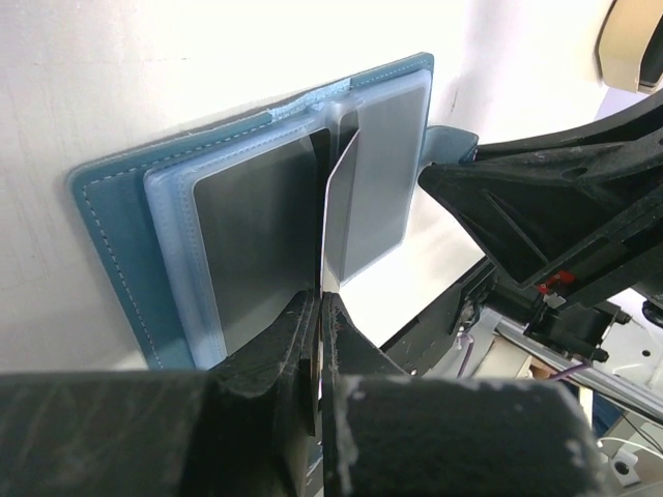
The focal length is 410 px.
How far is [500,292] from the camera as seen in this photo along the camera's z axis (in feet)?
1.67

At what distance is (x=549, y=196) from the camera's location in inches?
7.16

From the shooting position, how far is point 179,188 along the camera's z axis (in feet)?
0.37

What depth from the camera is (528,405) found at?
0.105 feet

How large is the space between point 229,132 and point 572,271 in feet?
0.54

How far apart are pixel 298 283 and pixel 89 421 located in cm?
14.8

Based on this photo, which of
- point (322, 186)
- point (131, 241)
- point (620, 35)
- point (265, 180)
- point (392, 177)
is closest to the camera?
point (131, 241)

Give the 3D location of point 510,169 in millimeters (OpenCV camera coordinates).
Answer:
(86, -41, 195)

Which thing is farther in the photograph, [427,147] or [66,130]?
[427,147]

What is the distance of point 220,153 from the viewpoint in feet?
0.39

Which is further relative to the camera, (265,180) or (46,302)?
(265,180)

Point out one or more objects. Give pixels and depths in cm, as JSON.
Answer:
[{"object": "card", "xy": [339, 217], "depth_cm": 17.9}]

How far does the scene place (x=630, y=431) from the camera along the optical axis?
0.83 metres

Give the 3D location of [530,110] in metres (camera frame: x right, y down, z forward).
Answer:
(0.168, -0.122, 0.340)

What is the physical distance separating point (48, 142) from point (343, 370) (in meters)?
0.08

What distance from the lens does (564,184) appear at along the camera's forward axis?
0.17 m

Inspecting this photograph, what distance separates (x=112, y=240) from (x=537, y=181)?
171 millimetres

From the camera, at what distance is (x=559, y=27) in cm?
30.1
